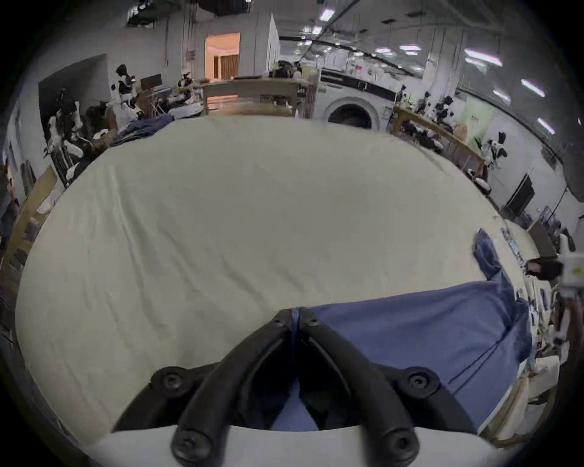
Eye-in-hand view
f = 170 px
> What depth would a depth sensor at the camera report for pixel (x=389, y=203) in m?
0.309 m.
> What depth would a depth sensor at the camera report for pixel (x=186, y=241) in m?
0.200 m.
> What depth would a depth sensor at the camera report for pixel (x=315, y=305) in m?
0.173 m.
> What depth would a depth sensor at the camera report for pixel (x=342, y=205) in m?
0.282 m.
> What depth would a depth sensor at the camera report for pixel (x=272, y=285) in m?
0.182 m.
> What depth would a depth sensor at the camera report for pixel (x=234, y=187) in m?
0.280 m.
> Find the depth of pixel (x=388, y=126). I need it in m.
1.049 m.
